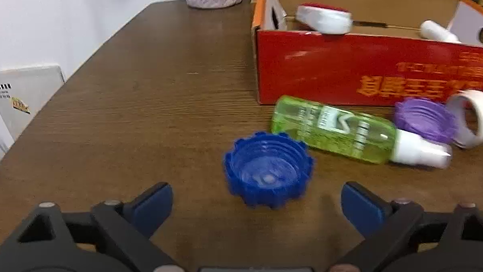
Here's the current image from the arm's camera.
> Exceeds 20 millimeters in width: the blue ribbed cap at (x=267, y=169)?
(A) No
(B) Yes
(B)
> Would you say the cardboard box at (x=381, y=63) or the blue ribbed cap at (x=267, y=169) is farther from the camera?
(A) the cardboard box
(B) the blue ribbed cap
(A)
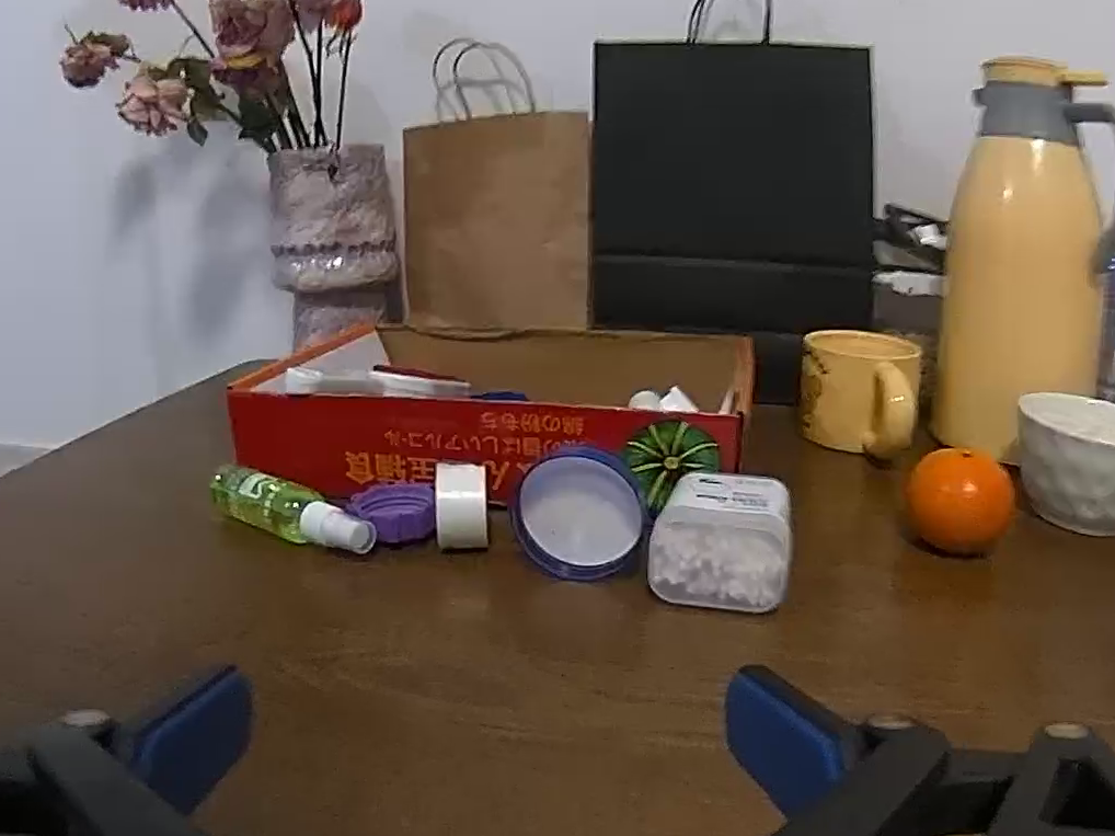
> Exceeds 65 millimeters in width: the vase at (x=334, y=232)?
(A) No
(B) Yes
(B)
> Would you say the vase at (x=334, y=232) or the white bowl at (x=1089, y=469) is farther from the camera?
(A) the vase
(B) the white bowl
(A)
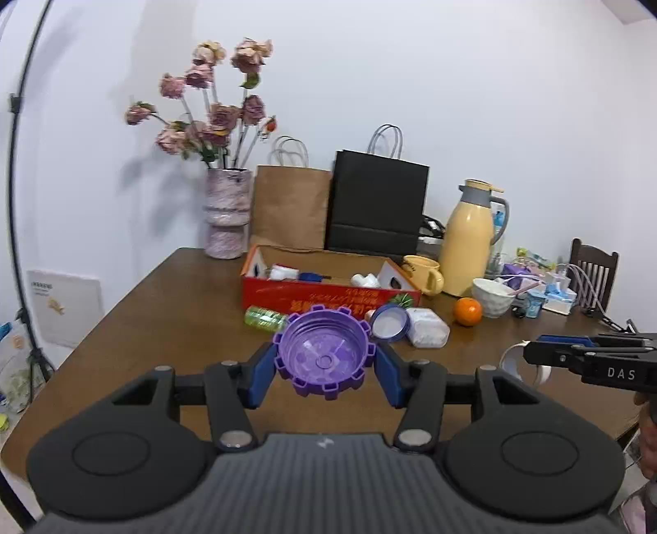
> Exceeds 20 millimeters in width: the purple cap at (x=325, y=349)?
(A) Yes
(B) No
(A)
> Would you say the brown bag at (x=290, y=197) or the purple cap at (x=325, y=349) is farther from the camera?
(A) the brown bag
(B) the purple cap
(A)
